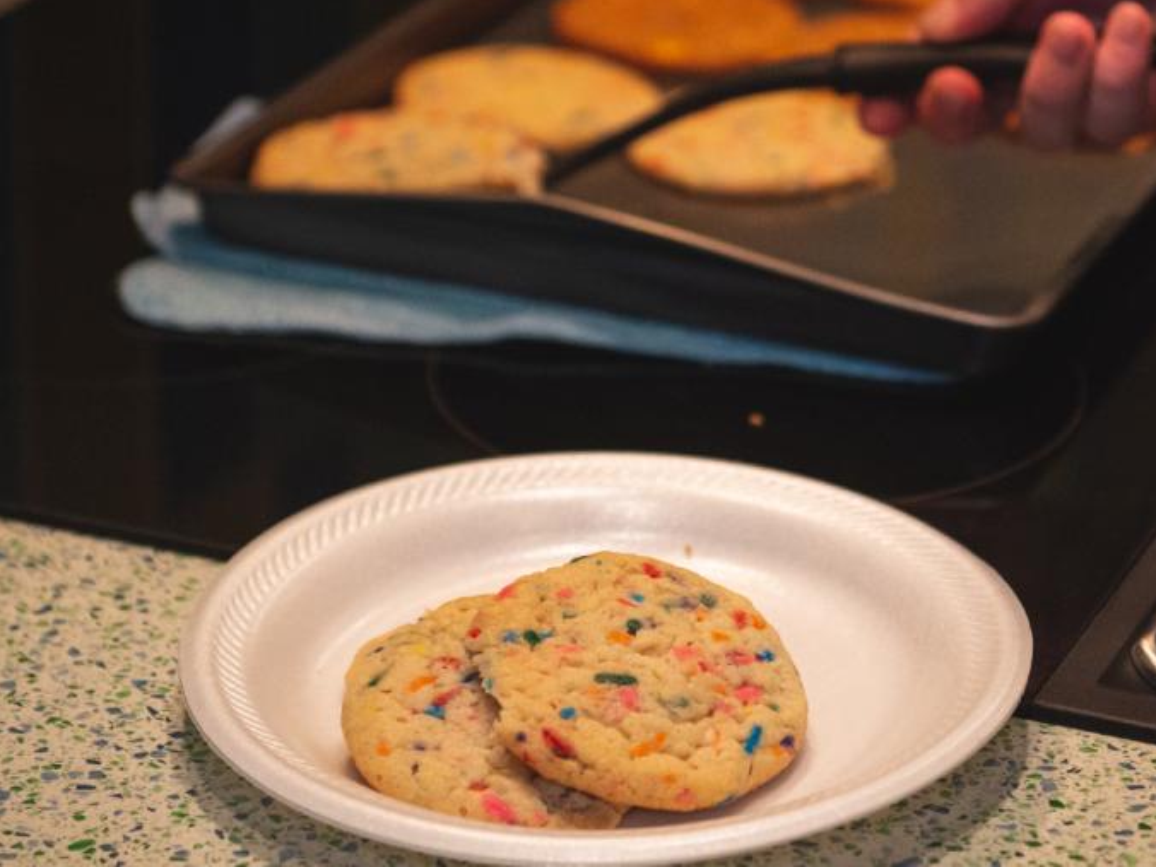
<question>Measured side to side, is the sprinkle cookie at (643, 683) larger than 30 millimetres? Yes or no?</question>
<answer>yes</answer>
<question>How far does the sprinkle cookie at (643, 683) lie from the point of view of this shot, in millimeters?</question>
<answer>908 millimetres</answer>
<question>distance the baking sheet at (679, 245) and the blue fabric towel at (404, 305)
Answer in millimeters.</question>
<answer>93 millimetres</answer>
